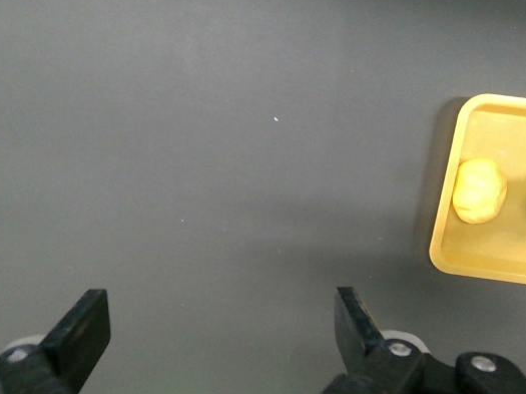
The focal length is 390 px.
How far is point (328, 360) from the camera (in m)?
0.634
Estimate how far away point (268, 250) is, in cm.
61.0
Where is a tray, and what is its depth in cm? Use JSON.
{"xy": [496, 261], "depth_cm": 58.1}
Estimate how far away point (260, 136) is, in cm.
58.1
